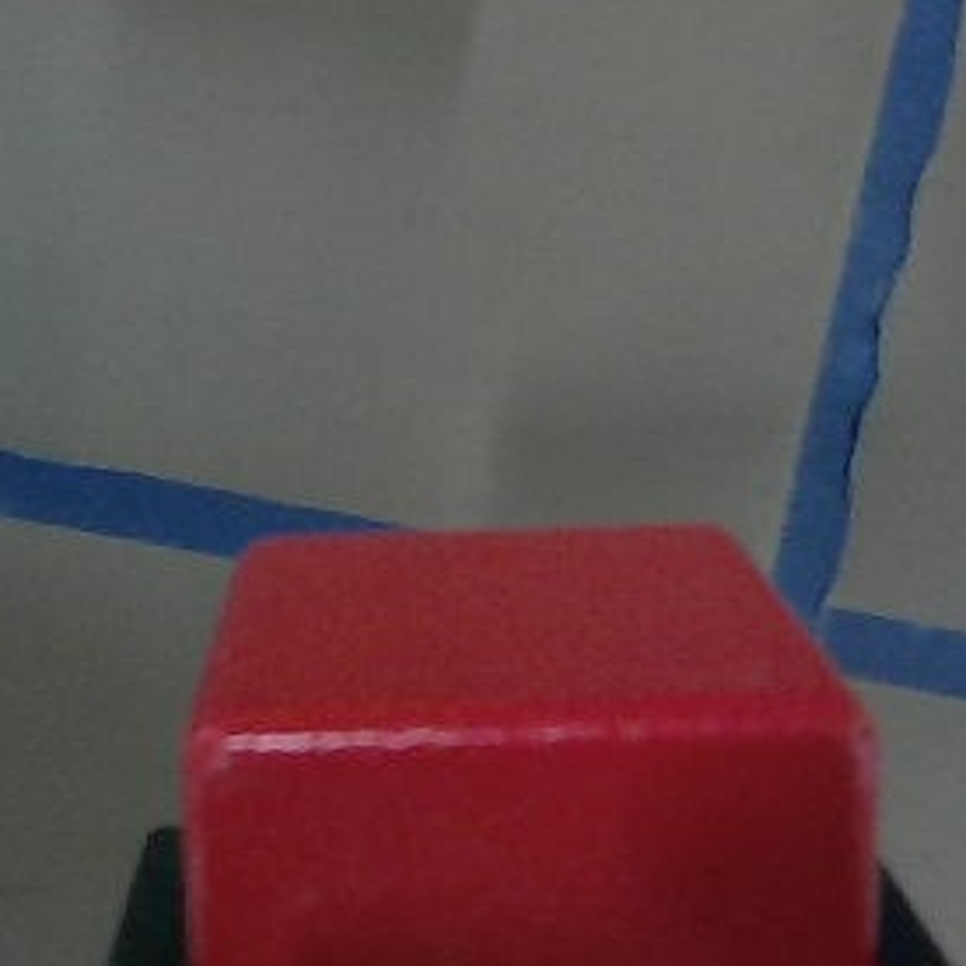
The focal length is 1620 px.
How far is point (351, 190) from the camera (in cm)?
24.1
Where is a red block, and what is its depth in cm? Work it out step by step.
Location: (526, 792)
Edges: (187, 845), (873, 845)
Size in the image = 873 - 187 = 686 px
Physical size: about 5.1 cm
Depth = focal length * physical size / size in the image = 1620 * 5.1 / 686 = 12.0 cm
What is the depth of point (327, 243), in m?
0.241
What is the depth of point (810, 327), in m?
0.243
